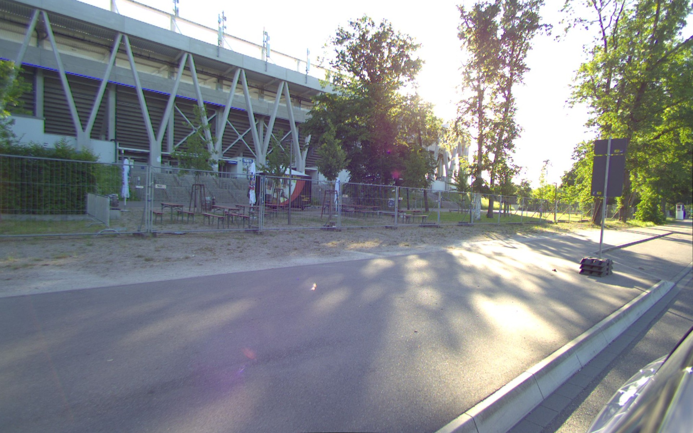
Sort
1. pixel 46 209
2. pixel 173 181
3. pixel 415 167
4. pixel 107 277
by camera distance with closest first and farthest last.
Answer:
pixel 107 277
pixel 46 209
pixel 415 167
pixel 173 181

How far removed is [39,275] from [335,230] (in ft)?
32.6

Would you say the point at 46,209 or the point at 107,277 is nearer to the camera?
the point at 107,277

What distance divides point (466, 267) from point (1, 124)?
1477 centimetres

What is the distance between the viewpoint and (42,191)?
1331 cm

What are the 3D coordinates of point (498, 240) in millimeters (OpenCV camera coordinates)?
(6075, 1033, 13922)

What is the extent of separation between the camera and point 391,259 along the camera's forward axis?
27.5 feet

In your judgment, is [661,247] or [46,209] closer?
[46,209]

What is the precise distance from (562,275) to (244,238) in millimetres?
8277

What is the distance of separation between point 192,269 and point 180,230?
252 inches

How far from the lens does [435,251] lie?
10.3 meters

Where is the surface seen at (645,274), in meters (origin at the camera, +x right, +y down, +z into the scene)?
(6.64, 1.31, 7.82)

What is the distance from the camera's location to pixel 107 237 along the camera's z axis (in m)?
9.80

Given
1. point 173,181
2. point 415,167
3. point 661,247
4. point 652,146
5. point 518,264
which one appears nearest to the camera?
point 518,264

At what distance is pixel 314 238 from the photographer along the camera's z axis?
11660 mm

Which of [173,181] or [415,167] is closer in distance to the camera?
[415,167]

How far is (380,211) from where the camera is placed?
29149 mm

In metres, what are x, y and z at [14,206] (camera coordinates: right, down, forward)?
(-11.54, -0.21, 12.66)

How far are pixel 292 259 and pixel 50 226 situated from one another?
912 centimetres

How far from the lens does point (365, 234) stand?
44.0 ft

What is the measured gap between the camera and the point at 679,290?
23.8ft

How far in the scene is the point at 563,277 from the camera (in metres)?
7.17

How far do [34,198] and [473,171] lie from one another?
1114 inches
